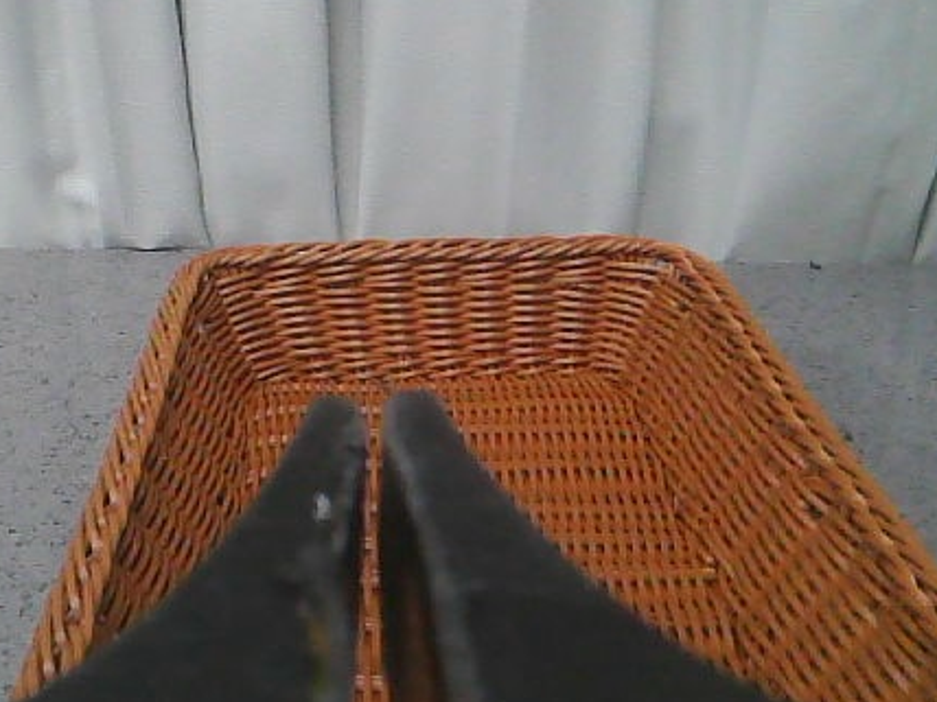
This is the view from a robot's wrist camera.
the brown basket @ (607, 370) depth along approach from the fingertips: 34.9 centimetres.
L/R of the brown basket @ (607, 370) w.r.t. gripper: Right.
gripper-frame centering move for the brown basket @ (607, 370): 11.8 centimetres to the right and 17.2 centimetres down.
